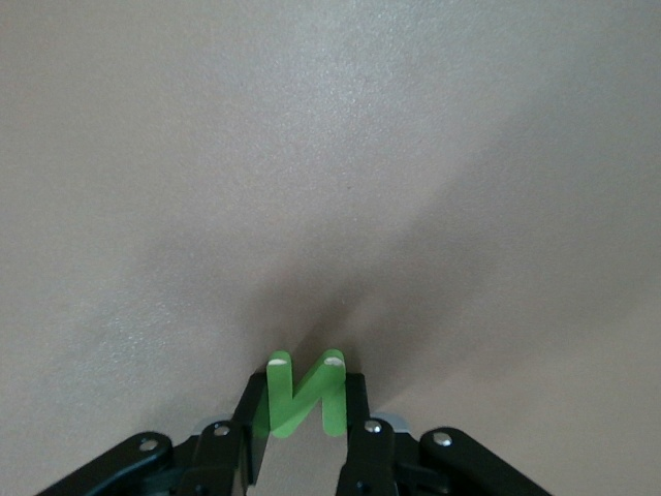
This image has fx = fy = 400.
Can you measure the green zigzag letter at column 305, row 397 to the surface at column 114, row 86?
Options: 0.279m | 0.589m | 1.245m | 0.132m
0.132m
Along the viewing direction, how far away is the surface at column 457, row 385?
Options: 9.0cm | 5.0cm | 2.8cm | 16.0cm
16.0cm
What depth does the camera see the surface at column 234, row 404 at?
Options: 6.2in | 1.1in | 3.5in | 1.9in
6.2in
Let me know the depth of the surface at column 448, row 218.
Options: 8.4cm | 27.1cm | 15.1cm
15.1cm
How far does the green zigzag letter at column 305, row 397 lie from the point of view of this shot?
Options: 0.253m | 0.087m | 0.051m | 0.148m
0.148m
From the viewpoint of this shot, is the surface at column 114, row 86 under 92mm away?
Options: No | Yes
No
